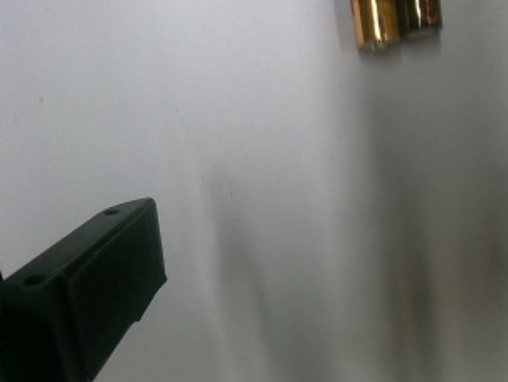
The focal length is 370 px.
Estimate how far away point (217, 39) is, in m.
0.120
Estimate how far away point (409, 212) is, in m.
0.134
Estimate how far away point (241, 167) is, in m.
0.127
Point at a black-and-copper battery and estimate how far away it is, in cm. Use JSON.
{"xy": [377, 32], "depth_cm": 11.3}
